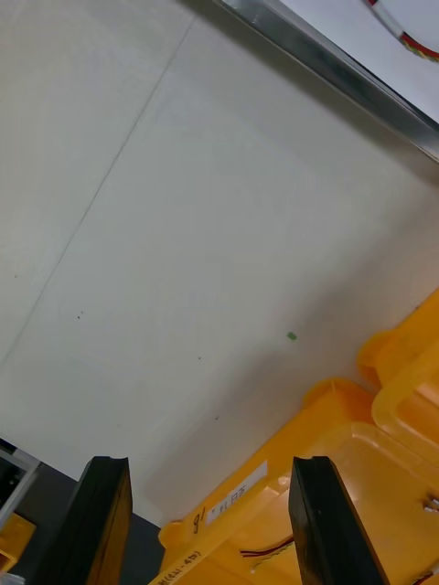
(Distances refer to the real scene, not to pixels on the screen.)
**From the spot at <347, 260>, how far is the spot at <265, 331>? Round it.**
About 8 cm

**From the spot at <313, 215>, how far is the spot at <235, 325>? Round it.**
About 11 cm

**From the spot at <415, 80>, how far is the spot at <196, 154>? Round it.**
About 15 cm

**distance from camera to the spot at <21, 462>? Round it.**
About 63 cm

